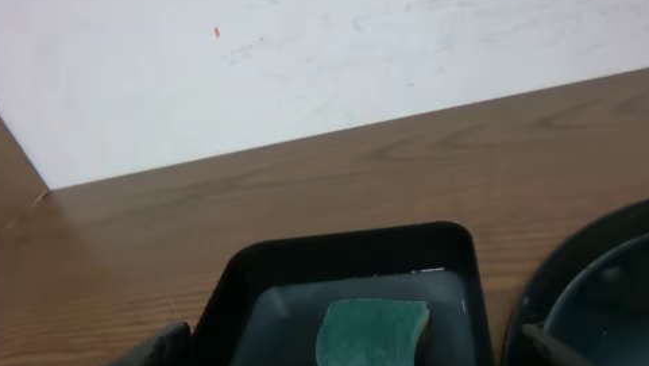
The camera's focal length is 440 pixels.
Tell me whether the smaller rectangular black tray at pixel (243, 312) is closer to the camera than the green sponge at pixel (370, 358).
=> No.
At what distance from the camera does pixel (20, 107) appear in centimetres?
=> 64.9 cm.
Give me the range from the camera to pixel (142, 265). (in centimetres)
=> 46.0 cm.
How far does pixel (472, 149) lie from the point of view of this shot in centimetres?
=> 48.0 cm.
